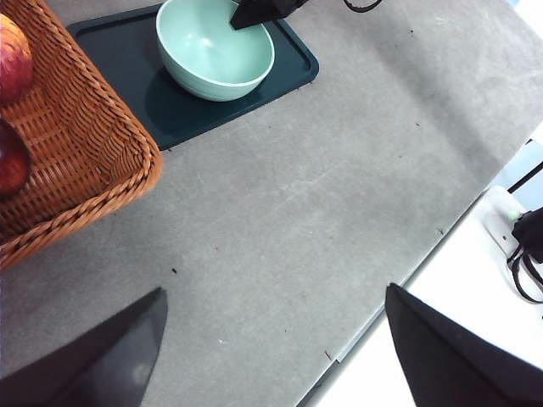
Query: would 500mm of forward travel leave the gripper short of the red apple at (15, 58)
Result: No.
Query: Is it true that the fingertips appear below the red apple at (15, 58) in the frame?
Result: Yes.
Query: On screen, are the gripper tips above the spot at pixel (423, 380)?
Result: Yes.
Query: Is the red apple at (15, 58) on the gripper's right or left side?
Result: Left.
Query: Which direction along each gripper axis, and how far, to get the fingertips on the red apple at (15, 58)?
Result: 199mm left, 72mm up and 206mm forward.
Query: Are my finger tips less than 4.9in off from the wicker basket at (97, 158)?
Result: No.
